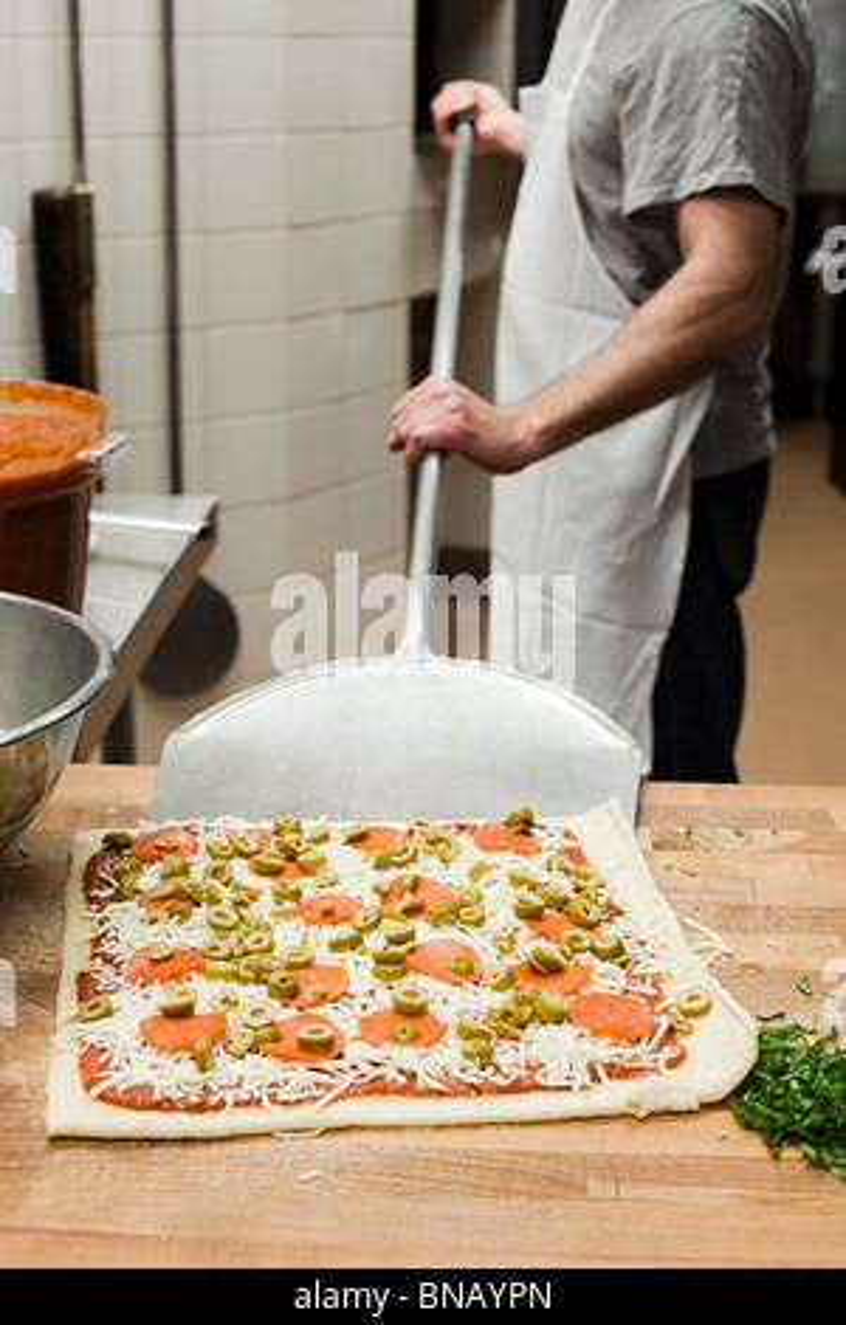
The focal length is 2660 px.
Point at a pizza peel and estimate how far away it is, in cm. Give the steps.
Position in the image: (404, 697)
Edge pixels: (359, 816), (472, 122)
Span in pixels = √((472 - 359)² + (816 - 122)²) = 703 px
Real span ≈ 52.5 cm
Depth = focal length · real span / span in pixels = 2660 · 52.5 / 703 = 198.6 cm
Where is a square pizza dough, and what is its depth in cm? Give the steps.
Position in the image: (602, 1095)
Edge pixels: (49, 1078), (737, 1005)
Span in pixels = √((737 - 49)² + (1078 - 1005)²) = 692 px
Real span ≈ 42.6 cm
Depth = focal length · real span / span in pixels = 2660 · 42.6 / 692 = 163.8 cm
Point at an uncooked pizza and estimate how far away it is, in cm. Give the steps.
Position in the image: (376, 979)
Edge pixels: (66, 979), (714, 979)
Span in pixels = 714 - 66 = 648 px
Real span ≈ 41.8 cm
Depth = focal length · real span / span in pixels = 2660 · 41.8 / 648 = 171.6 cm
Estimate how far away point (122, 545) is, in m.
2.366
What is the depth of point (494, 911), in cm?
179.3
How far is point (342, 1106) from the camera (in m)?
1.611
